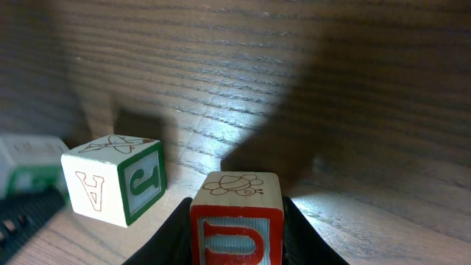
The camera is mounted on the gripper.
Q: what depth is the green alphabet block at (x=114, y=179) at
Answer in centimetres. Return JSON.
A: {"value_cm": 9.3}
